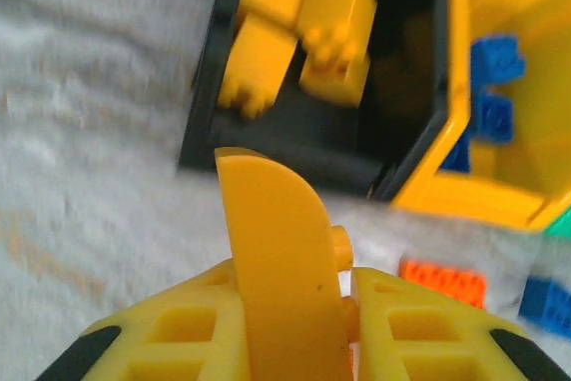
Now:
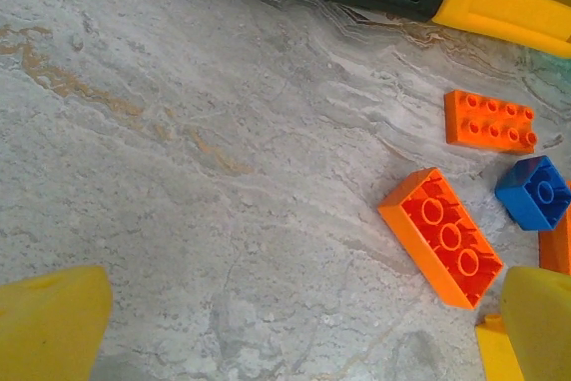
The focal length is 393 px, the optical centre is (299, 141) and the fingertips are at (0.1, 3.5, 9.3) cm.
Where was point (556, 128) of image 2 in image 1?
[517, 287]
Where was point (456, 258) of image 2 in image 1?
out of view
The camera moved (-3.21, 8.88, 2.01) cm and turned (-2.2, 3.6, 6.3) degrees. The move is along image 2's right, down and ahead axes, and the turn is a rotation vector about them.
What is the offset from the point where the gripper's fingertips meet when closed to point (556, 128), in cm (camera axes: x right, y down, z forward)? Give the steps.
In image 1: (517, 287)
Lens distortion: small
With the camera's turn undone = (517, 287) rotated by (2.2, -3.6, -6.3) degrees = (496, 243)
Parallax in y = 243 - 128 = 115 px
Pixels from centre = 243 - 141 = 102 px
Depth = (focal length * move down - pixels from centre * move ahead) / parallax = (393 * 8.88 - 102 * 2.01) / 115 = (3489.84 - 205.02) / 115 = 3284.82 / 115 = 28.6 cm
Right of the camera: about 19.0 cm
Down from the camera: about -1.0 cm
Offset = (right, down, depth) - fingertips = (19.0, -1.0, 28.6) - (0.1, 3.5, 9.3) = (18.9, -4.5, 19.3) cm
If I closed now, would that point be between the fingertips? no
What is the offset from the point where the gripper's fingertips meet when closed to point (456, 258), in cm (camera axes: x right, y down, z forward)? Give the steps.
In image 1: out of view, so can't triangulate
Depth: about 19.2 cm
Right of the camera: about 7.8 cm
Down from the camera: about 5.8 cm
Offset = (right, down, depth) - fingertips = (7.8, 5.8, 19.2) - (0.1, 3.5, 9.3) = (7.7, 2.3, 9.9) cm
If I closed now, would that point be between the fingertips? no
